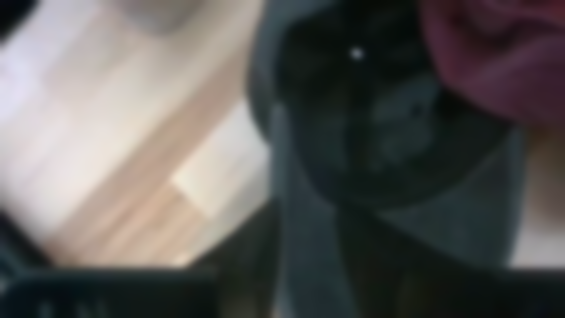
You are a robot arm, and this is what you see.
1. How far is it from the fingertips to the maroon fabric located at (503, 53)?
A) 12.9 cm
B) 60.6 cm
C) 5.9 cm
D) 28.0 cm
A)
